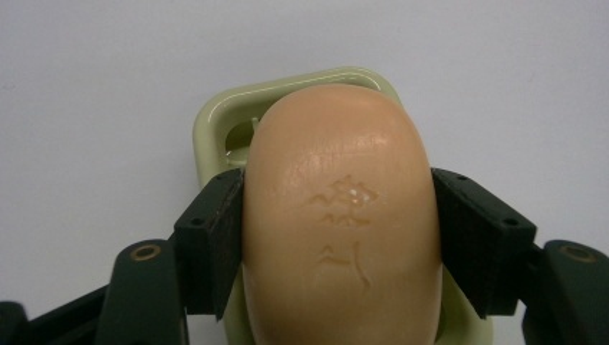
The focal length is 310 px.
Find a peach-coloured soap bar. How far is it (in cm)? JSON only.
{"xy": [343, 262], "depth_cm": 7.2}
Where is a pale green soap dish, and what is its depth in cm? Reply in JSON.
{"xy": [229, 117], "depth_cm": 12.6}
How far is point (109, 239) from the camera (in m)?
0.13
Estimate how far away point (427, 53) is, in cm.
17.7
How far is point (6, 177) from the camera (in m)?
0.14
